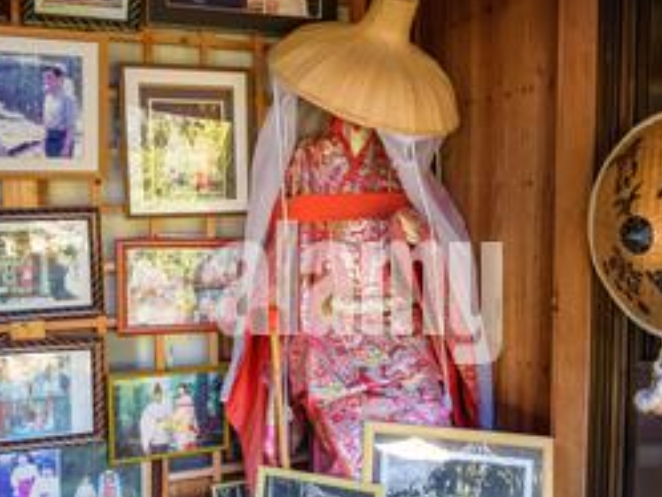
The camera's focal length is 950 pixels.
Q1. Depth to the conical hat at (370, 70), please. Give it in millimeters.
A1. 2116 millimeters.

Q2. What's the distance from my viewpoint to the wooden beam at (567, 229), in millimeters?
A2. 1948 millimeters.

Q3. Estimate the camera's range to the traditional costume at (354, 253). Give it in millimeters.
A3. 2359 millimeters.

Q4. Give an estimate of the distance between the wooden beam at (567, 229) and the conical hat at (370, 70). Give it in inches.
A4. 22.6 inches.

